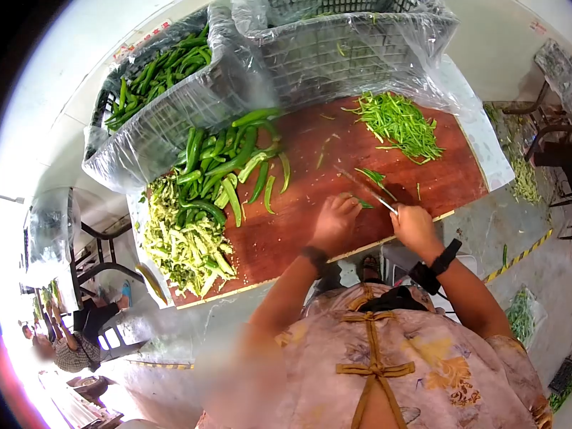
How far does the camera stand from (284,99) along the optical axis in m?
0.507

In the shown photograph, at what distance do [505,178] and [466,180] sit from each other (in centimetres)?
18.3

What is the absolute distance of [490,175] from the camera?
1.455ft

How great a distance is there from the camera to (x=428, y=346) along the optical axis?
16.6 centimetres

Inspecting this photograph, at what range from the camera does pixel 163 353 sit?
48.15 inches

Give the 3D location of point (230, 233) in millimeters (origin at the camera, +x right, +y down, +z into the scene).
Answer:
(-140, 45, 541)

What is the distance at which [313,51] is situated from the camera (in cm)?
36.5

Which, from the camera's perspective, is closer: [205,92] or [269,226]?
[205,92]

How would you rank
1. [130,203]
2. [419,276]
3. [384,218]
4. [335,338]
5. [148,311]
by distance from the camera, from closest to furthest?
[335,338] → [419,276] → [384,218] → [130,203] → [148,311]

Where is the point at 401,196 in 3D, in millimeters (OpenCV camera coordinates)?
(277, -47, 479)

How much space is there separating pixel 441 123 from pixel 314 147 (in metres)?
0.395

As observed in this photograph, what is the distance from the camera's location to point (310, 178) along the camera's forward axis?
52.9 cm

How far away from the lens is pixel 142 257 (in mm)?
593

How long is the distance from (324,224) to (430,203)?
11.24 inches

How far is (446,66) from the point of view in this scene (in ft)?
1.597

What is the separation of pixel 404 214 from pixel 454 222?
1.057 m

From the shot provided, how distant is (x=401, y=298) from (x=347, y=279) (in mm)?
855

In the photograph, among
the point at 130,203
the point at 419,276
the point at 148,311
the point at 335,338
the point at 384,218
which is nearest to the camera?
the point at 335,338

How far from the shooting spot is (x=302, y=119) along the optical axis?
55.6cm

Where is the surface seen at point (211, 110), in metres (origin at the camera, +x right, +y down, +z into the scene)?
(-0.176, -0.234, 0.442)

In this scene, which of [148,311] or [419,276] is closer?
[419,276]

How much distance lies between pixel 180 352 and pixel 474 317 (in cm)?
169.7

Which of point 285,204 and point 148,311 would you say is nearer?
point 285,204
